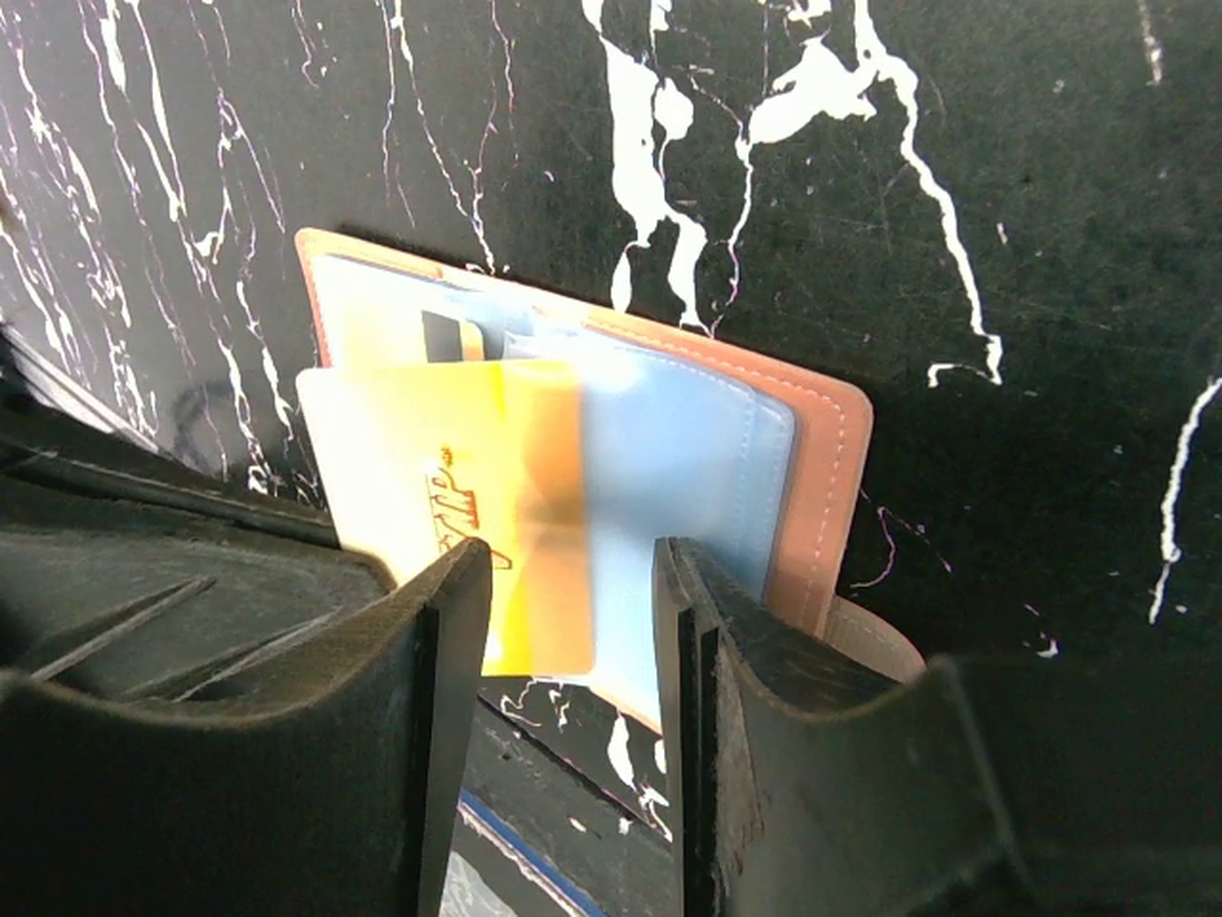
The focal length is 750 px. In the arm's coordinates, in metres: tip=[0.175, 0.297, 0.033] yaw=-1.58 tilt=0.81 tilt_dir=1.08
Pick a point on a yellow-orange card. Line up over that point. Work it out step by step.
Yellow-orange card: pixel (440, 453)
Going straight down, the gripper lands at: (616, 521)
Gap right in the image ≈ -0.029 m
Gap up in the image ≈ 0.014 m
Image right, in the arm's axes = (cos(yaw), sin(yaw)) = (cos(-1.58), sin(-1.58)) = (-0.009, -1.000)
Image up, in the arm's axes = (-sin(yaw), cos(yaw)) = (1.000, -0.009)
Move = gap right × image right + gap up × image up = -0.029 × (-0.009, -1.000) + 0.014 × (1.000, -0.009) = (0.014, 0.029) m
New position = tip + move = (0.175, 0.297) + (0.014, 0.029) = (0.189, 0.326) m
Distance to move = √(0.014² + 0.029²) = 0.032 m
Lined up to begin with (within 0.02 m)? 0.032 ≥ 0.02, so no
